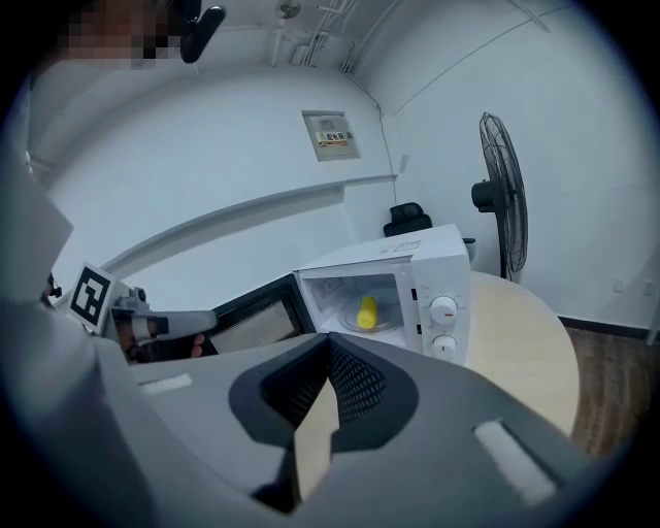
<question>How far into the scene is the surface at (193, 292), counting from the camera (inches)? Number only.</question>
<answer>38.0</answer>
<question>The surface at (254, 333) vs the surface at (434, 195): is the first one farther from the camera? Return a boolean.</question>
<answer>false</answer>
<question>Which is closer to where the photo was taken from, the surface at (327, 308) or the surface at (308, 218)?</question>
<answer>surface at (327, 308)</answer>
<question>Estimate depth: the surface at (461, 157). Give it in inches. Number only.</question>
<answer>34.6</answer>
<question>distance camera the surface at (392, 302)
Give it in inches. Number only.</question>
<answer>19.4</answer>
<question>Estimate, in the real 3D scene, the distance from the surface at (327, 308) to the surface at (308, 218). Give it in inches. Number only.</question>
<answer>37.0</answer>
